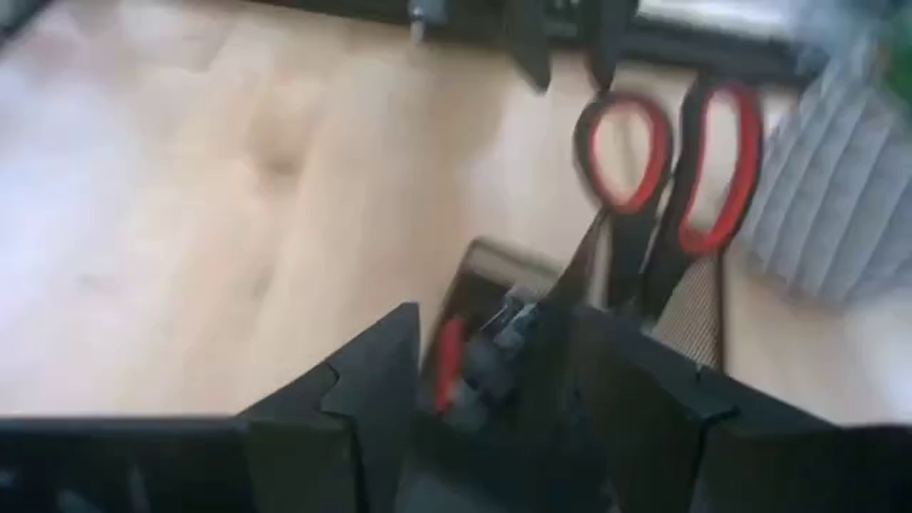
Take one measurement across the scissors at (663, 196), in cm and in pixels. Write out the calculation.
Real size ≈ 6.4 cm
Edge pixels: (585, 184), (745, 209)
Size in the image = sqrt((745 - 585)^2 + (209 - 184)^2) = 162 px
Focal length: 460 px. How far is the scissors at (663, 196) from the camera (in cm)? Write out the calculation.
Distance from the camera = focal length * real size / size in the image = 460 * 6.4 / 162 = 18.2 cm
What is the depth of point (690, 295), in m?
0.305
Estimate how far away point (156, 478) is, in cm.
3.4
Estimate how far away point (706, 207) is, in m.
0.355
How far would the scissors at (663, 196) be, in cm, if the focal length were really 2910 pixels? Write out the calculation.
Distance from the camera = focal length * real size / size in the image = 2910 * 6.4 / 162 = 115.0 cm
